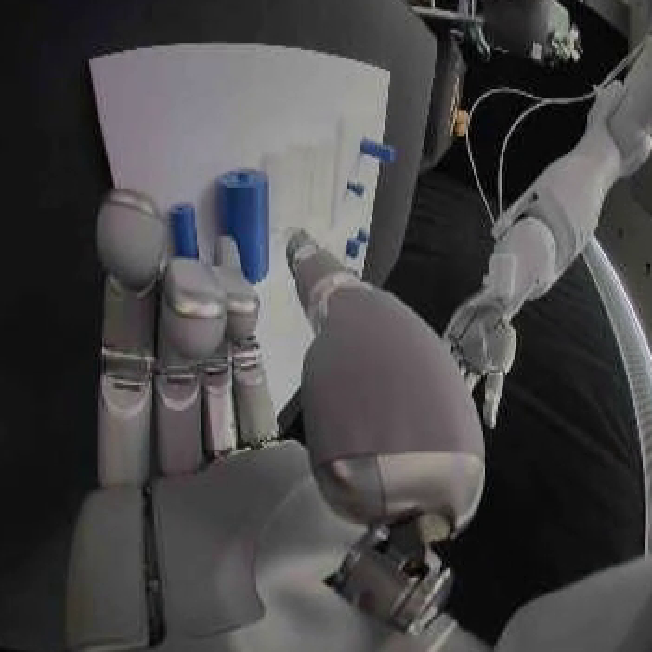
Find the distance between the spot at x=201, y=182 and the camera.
0.125 metres
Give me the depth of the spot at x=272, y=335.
0.261 metres
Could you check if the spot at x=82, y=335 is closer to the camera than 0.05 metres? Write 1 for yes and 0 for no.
0
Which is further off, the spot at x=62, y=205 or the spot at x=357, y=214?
The spot at x=357, y=214
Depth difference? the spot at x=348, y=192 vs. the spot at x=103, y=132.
0.226 metres
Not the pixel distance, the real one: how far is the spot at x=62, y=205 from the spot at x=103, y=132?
0.034 metres
